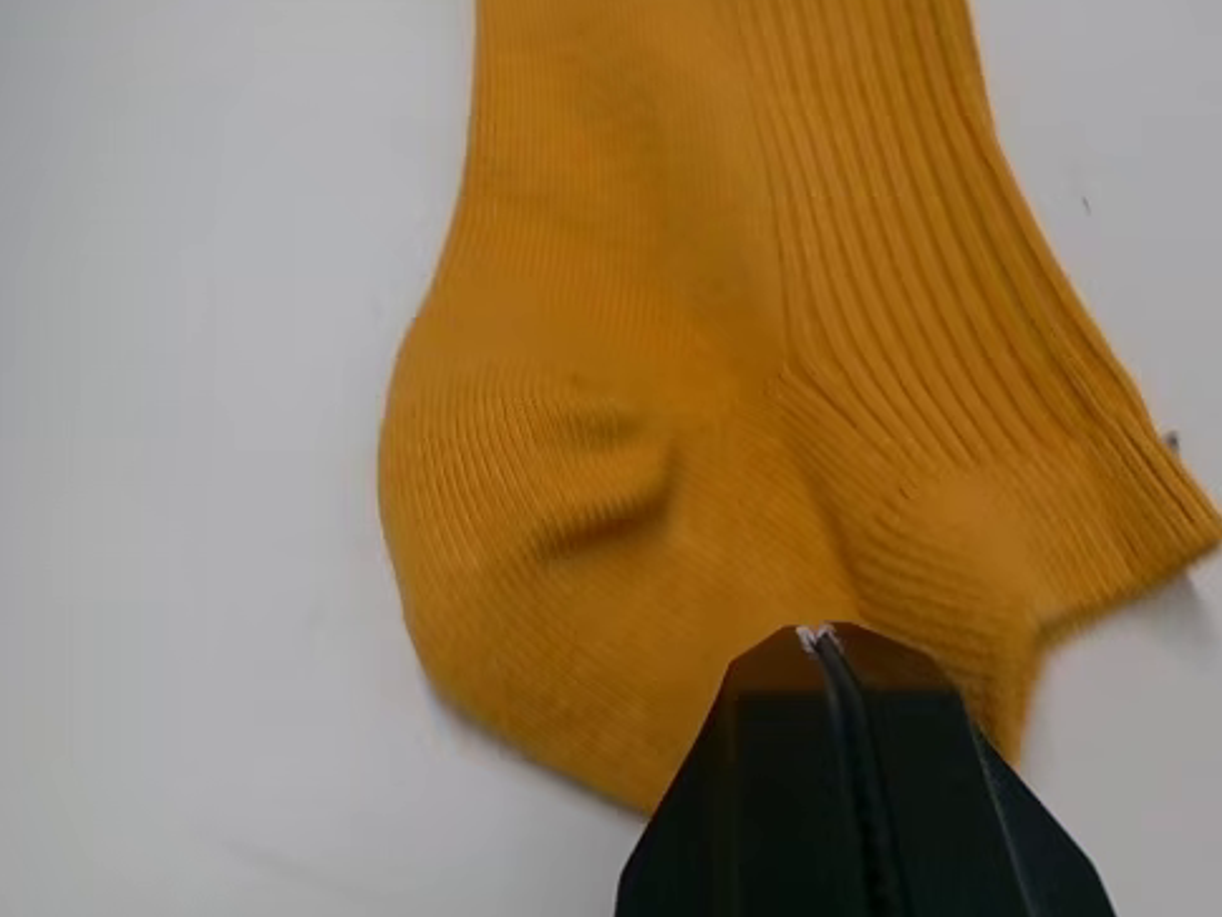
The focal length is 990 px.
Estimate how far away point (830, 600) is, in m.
0.105
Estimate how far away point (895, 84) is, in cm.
13.7
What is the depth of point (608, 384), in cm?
10.9
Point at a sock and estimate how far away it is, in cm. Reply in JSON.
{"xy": [752, 369], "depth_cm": 11.7}
